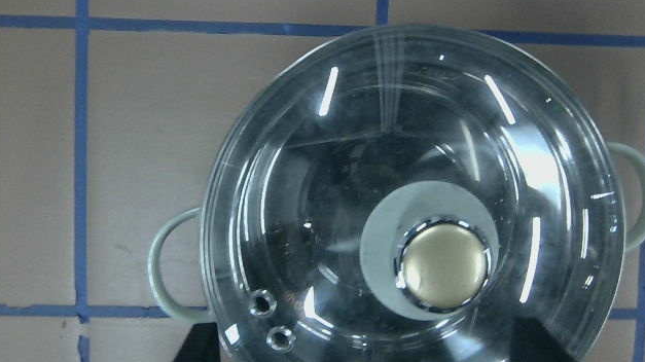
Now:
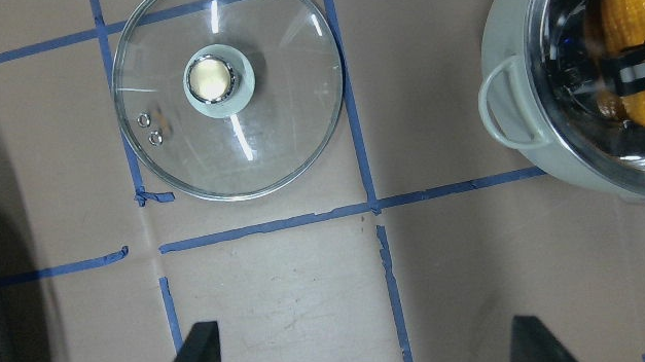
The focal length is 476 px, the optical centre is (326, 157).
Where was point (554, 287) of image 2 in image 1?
out of view
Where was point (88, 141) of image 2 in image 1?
out of view
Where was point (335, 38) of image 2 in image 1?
[80, 101]
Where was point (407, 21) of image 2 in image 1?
[170, 104]
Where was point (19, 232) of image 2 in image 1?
out of view
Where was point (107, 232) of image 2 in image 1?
out of view
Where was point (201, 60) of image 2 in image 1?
out of view
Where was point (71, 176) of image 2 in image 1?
out of view
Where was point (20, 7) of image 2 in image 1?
out of view
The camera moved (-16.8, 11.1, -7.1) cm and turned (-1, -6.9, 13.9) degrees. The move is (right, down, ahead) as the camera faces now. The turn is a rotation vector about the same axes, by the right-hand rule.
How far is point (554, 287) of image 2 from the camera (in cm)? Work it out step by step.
Same point in image 1: out of view, so can't triangulate
Estimated depth ≈ 48.2 cm
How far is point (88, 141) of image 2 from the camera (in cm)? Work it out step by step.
Same point in image 1: out of view, so can't triangulate
Estimated depth ≈ 50.6 cm
